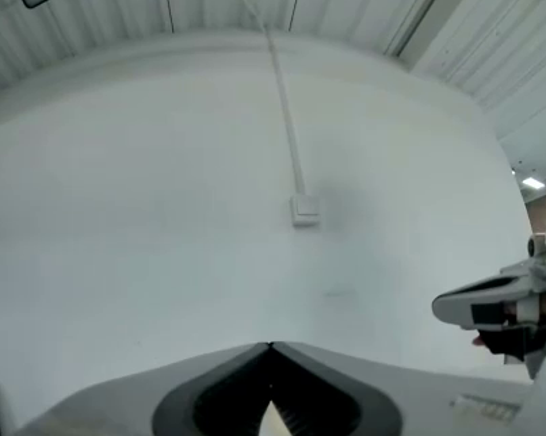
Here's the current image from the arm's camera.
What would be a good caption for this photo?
A gripper's-eye view looking up at a bare wall and a ridged ceiling.
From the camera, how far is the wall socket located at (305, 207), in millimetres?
597mm
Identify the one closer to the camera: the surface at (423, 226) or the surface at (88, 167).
the surface at (88, 167)
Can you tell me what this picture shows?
It shows a wide-angle view of a plain wall with a small square box and a conduit running up from it, with dark gripper parts at the bottom and a grey and black device at the right.
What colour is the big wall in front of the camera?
The wall is white.
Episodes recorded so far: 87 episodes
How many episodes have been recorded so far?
87 episodes
